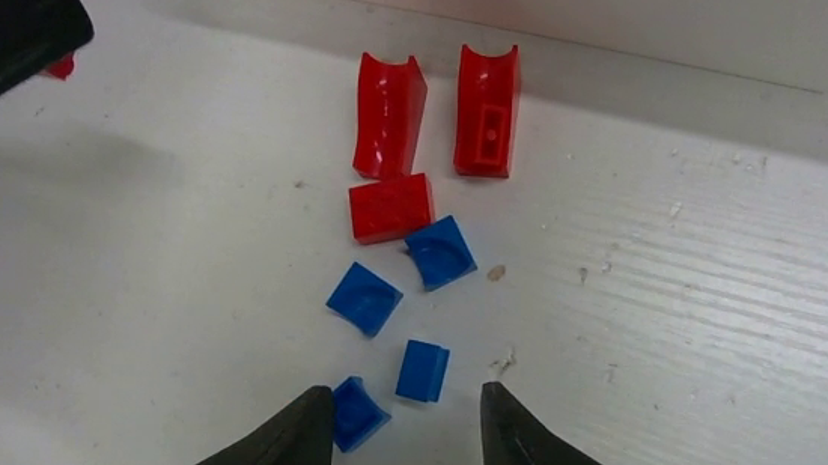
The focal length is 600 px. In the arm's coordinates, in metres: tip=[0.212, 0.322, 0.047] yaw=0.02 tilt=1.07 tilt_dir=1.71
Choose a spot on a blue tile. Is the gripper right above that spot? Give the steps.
Blue tile: at (426, 360)
Going straight down, the gripper lands at: (419, 399)
Error right in the picture: about 0.002 m
Error up in the picture: about 0.011 m
Picture right, in the arm's axes = (cos(yaw), sin(yaw)) = (cos(0.02), sin(0.02)) = (1.000, 0.020)
Picture up, in the arm's axes = (-sin(yaw), cos(yaw)) = (-0.020, 1.000)
Move = error right * picture right + error up * picture up = 0.002 * (1.000, 0.020) + 0.011 * (-0.020, 1.000) = (0.002, 0.011) m
Target = tip + move = (0.212, 0.322) + (0.002, 0.011) = (0.214, 0.333) m
Distance to move = sqrt(0.002^2 + 0.011^2) = 0.011 m
Lined up (within 0.02 m)? 0.011 < 0.02, so yes
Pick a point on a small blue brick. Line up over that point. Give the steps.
Small blue brick: at (366, 300)
Going straight down, the gripper lands at: (419, 399)
Error right in the picture: about -0.016 m
Error up in the picture: about 0.029 m
Picture right, in the arm's axes = (cos(yaw), sin(yaw)) = (cos(0.02), sin(0.02)) = (1.000, 0.020)
Picture up, in the arm's axes = (-sin(yaw), cos(yaw)) = (-0.020, 1.000)
Move = error right * picture right + error up * picture up = -0.016 * (1.000, 0.020) + 0.029 * (-0.020, 1.000) = (-0.017, 0.029) m
Target = tip + move = (0.212, 0.322) + (-0.017, 0.029) = (0.195, 0.351) m
Distance to move = sqrt((-0.017)^2 + 0.029^2) = 0.034 m
Already lined up (within 0.02 m)? 0.034 >= 0.02, so no
